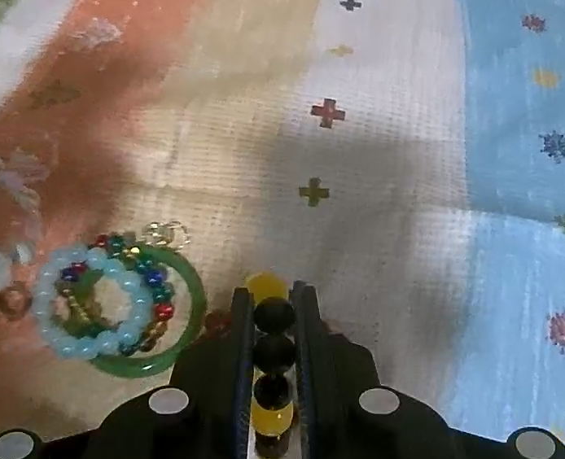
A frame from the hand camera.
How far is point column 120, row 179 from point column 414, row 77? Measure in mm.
192
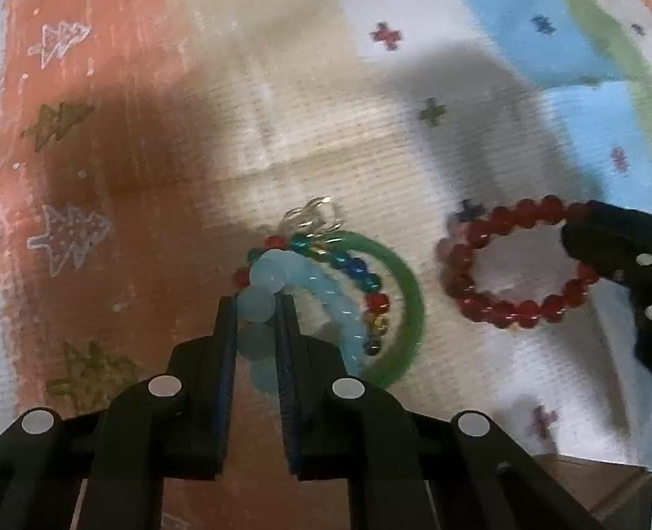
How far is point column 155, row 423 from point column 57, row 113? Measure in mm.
179
